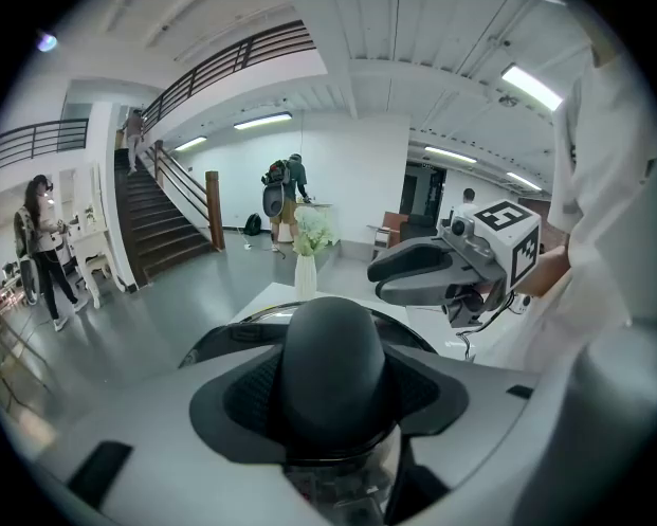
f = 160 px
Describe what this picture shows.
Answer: A fisheye view of a large indoor room with white walls, a few people, and a device with black and white square markers on the right.
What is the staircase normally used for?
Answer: It is used for walking up and down between floors.
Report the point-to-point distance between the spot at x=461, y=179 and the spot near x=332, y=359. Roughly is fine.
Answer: approx. 252 inches
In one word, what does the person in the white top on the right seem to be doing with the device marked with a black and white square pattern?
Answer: Holding
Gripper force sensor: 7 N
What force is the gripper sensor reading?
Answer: The gripper force sensor reads 7 N.
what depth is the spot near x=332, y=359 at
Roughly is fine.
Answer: approx. 3 inches
